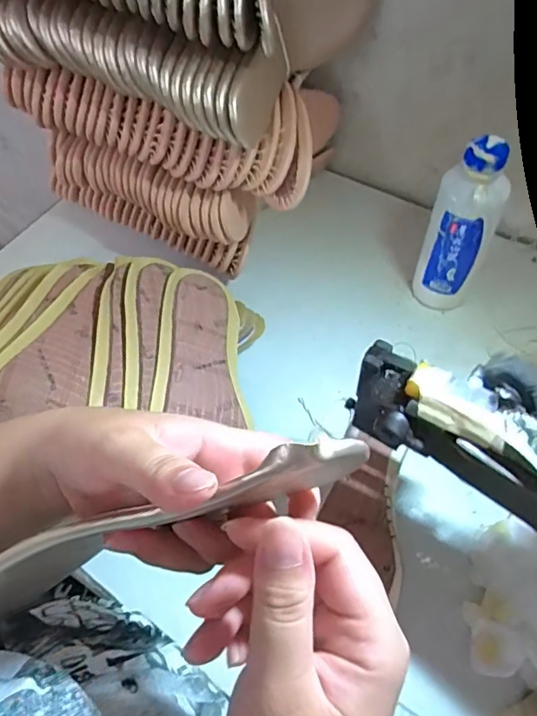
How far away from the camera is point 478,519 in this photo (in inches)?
16.72

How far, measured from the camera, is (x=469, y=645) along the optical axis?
378 mm

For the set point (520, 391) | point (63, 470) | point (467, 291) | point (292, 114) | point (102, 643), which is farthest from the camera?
point (467, 291)

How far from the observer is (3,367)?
0.390 metres

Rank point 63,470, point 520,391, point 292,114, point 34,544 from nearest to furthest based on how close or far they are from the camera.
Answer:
point 34,544 → point 63,470 → point 520,391 → point 292,114

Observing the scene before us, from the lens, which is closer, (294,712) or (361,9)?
(294,712)

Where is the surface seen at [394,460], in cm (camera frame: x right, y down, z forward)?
(10.5, 8.6, 43.6)

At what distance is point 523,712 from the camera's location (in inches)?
13.84

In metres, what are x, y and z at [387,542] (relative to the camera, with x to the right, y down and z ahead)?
(0.090, 0.138, 0.390)

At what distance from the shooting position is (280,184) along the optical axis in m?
0.431

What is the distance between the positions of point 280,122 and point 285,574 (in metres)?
0.363

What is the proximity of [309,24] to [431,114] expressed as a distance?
0.163 meters

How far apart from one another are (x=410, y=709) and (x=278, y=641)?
0.830 feet

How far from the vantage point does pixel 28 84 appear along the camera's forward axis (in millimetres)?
461

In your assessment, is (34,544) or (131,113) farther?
(131,113)

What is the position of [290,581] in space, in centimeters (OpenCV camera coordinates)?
(0.8, 7.7, 17.9)

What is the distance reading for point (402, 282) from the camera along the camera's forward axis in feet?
1.808

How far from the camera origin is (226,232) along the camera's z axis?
1.592 ft

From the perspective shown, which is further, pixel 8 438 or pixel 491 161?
pixel 491 161

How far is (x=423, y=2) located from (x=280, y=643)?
51.2 centimetres

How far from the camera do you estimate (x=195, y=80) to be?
37.4cm

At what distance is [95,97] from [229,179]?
13.5 cm
